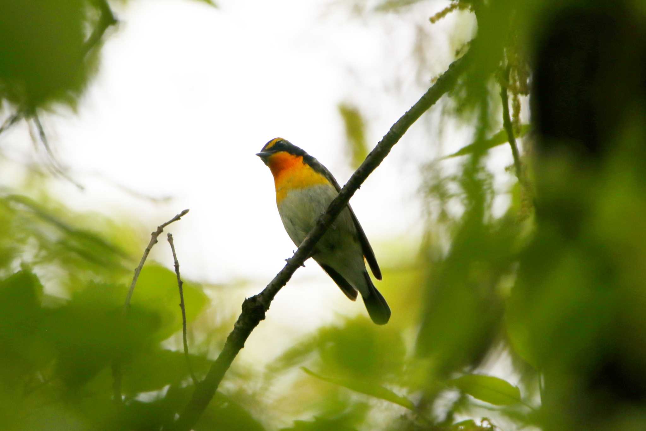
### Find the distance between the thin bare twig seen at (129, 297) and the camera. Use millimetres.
The thin bare twig seen at (129, 297) sits about 533 millimetres away.

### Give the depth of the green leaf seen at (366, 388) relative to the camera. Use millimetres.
Roughly 539 millimetres from the viewpoint.

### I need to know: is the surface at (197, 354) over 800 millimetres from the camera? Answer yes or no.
No.

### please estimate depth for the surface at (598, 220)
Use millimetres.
Around 507 millimetres.

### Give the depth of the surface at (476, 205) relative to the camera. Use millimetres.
Somewhere near 502 millimetres.

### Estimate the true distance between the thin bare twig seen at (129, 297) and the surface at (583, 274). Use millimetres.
Approximately 263 millimetres.

